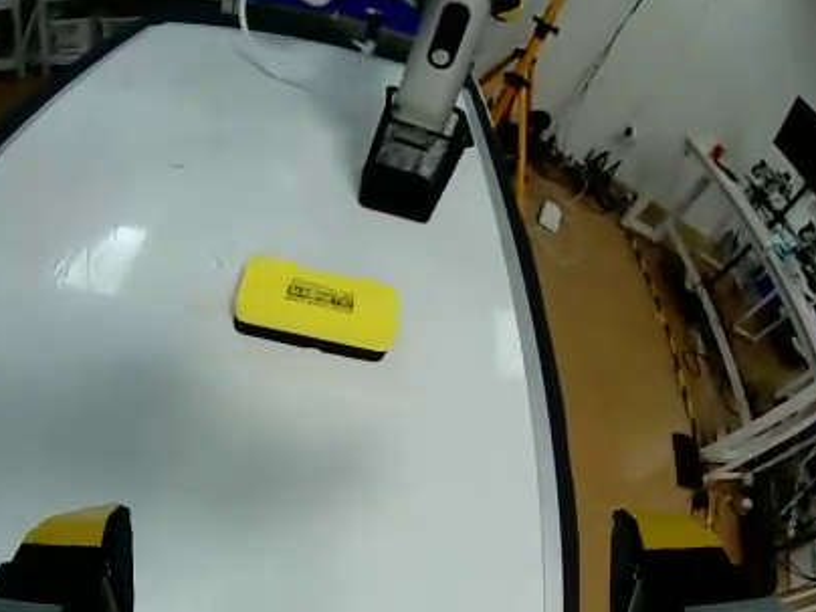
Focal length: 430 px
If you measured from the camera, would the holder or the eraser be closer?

The eraser.

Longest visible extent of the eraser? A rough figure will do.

Approx. 0.11 meters.

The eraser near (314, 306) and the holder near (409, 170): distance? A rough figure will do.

Approx. 0.16 meters.

